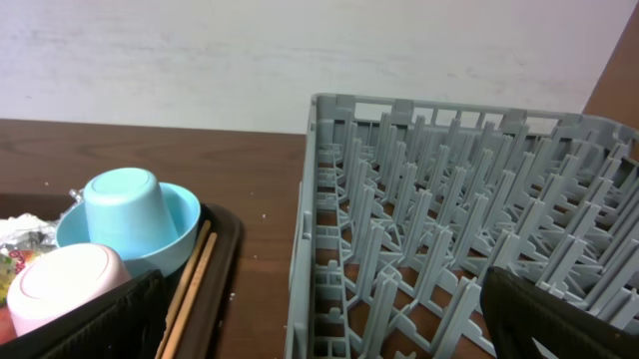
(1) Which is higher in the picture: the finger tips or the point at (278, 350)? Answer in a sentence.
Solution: In the picture, the finger tips appear higher than the point at (278, 350).
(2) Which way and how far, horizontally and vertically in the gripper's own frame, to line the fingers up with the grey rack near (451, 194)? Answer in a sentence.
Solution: To center the grey rack near (451, 194) on the tool axis, the gripper moves 144 millimetres right and 90 millimetres down.
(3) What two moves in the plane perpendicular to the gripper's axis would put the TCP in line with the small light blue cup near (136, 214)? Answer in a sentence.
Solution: The alignment correction needed for the small light blue cup near (136, 214) in the tool frame is 148 millimetres left and 65 millimetres down.
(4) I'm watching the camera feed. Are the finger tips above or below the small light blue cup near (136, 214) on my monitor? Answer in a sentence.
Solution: The finger tips appear below the small light blue cup near (136, 214) in the image.
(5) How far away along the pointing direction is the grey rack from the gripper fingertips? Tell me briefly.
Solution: Estimated 239 millimetres.
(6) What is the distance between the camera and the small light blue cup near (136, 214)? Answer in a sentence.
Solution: The small light blue cup near (136, 214) sits about 262 millimetres away.
